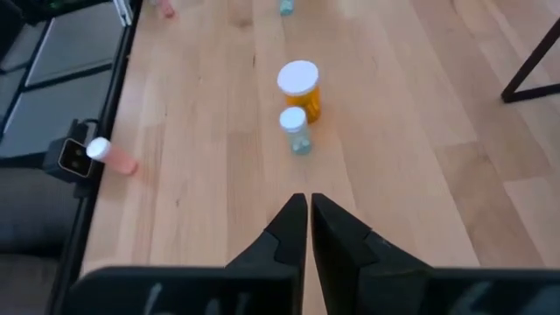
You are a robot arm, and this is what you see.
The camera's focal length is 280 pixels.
Query: Depth reading at the white cap at pixel x=298, y=75 in centimeters?
Result: 31 cm
Query: How far should the jaws open to grab the white cap at pixel x=298, y=75 in centimeters?
Result: 4 cm
